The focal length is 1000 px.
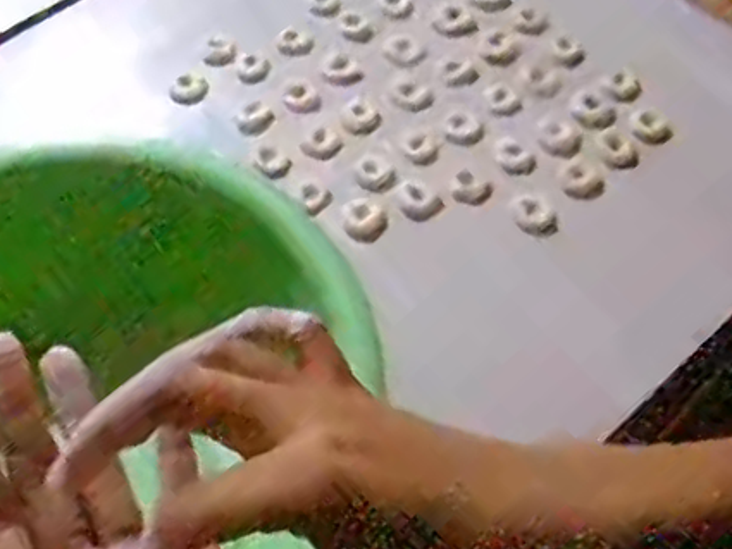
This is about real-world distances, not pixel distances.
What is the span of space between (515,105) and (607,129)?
5.9cm

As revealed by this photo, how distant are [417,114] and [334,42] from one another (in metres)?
0.084

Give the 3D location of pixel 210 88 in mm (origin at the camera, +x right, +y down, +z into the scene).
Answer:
(-104, -126, 667)

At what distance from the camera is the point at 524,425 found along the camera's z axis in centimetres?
55.3

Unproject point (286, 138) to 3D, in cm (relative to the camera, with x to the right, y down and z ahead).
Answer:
(-5.1, -8.8, 64.2)

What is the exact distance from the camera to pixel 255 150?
63.4 cm

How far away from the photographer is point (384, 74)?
2.186 ft

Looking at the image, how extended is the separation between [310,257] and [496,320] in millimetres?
118

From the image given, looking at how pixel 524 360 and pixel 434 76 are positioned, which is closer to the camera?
pixel 524 360

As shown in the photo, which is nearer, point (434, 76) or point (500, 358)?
point (500, 358)

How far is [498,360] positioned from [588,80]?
0.208 metres

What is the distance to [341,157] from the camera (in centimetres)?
63.2

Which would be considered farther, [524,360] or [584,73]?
[584,73]

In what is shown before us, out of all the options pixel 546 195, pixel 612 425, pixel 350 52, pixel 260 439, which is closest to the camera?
pixel 260 439

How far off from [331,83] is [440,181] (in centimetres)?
11.2

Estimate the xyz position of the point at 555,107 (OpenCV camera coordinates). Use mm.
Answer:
(121, -106, 631)

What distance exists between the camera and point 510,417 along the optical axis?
0.555m

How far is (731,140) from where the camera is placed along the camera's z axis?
795 millimetres

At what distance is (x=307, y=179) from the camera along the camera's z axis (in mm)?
621

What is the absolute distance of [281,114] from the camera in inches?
25.77

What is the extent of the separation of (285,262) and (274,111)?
0.655ft

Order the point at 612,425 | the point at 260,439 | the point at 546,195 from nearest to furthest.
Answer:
the point at 260,439, the point at 612,425, the point at 546,195

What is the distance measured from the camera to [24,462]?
29.8 cm
